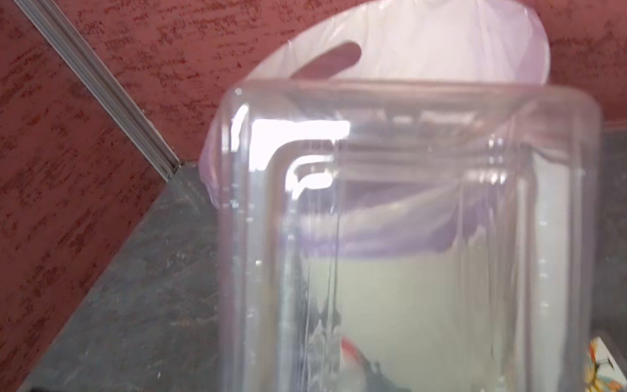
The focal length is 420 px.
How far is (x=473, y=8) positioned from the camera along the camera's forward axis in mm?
334

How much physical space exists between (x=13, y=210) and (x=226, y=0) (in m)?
0.460

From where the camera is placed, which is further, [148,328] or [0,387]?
[0,387]

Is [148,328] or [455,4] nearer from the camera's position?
[455,4]

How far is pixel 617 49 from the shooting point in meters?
0.463

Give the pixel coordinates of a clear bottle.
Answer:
(406, 284)

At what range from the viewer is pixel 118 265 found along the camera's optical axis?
2.655ft

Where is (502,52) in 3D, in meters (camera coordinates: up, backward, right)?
(0.116, -0.328, 0.165)

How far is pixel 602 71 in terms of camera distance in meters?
0.492

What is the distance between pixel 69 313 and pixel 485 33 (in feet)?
2.682

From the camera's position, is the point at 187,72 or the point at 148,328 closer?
the point at 148,328

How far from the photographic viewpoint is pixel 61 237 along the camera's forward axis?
0.825m

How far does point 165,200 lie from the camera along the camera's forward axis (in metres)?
0.889

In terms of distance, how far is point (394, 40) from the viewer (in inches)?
16.15

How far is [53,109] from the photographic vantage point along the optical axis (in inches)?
31.58

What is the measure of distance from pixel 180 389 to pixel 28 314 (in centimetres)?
35.5

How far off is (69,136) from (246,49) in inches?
14.50

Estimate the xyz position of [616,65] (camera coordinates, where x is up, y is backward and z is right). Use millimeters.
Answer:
(161, -477, 405)
